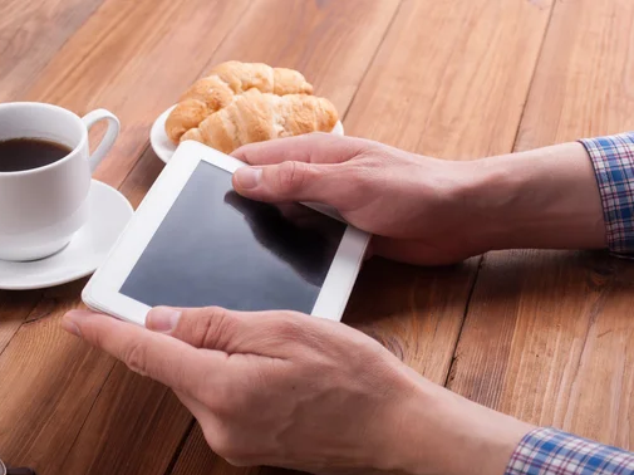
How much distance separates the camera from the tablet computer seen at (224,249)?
I'd say 85.6 cm.
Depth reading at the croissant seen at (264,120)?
About 100.6 cm.
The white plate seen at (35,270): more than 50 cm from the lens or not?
Yes
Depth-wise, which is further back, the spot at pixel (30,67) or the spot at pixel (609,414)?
That would be the spot at pixel (30,67).
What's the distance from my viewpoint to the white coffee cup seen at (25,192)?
Somewhere near 86.1 cm.
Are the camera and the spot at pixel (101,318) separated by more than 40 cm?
Yes
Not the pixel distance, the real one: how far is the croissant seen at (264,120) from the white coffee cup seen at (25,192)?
~22.0 cm
